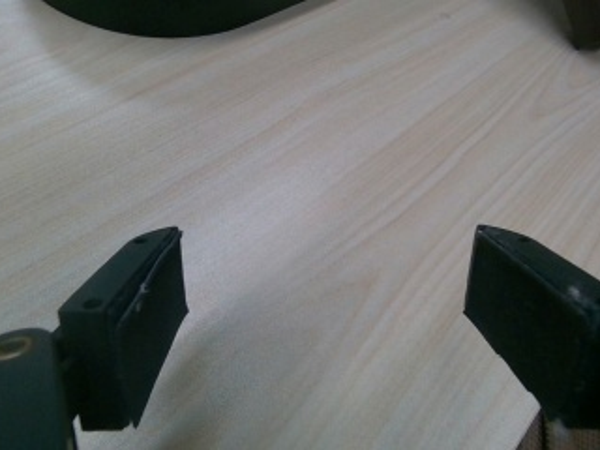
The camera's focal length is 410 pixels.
Looking through the camera, the surface at (66, 145) is about 150 mm away.
distance from the surface at (368, 383) to the surface at (66, 145) is roughly 138 mm
The distance from the camera to the surface at (381, 308) is 145 mm.
